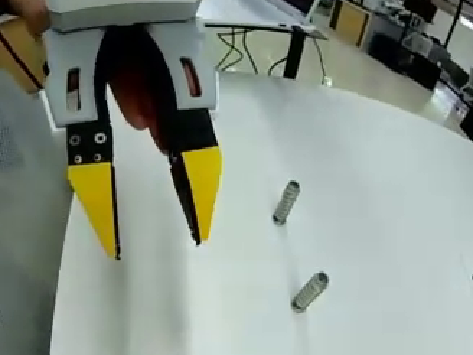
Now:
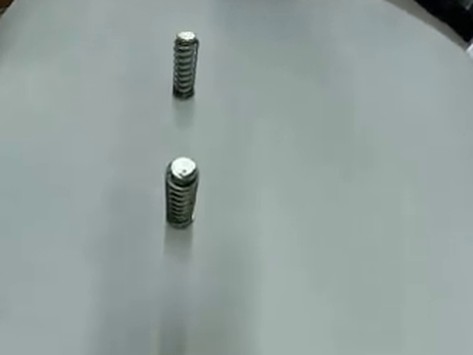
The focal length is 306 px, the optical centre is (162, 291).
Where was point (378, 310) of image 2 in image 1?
[408, 344]
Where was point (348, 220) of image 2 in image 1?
[382, 293]
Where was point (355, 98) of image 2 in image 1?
[373, 206]
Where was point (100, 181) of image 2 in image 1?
[242, 281]
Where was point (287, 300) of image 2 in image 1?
[360, 346]
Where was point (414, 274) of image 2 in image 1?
[424, 318]
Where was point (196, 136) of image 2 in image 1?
[292, 249]
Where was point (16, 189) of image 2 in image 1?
[178, 285]
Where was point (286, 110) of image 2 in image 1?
[337, 225]
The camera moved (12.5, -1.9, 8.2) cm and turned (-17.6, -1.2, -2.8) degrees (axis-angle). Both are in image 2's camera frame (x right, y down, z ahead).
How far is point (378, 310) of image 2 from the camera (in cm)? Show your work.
Match in image 1: (408, 344)
Lens distortion: too large to triangulate
Estimated depth ≈ 17.0 cm
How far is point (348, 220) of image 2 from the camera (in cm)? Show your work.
Match in image 1: (382, 293)
Lens distortion: too large to triangulate
Estimated depth ≈ 17.9 cm
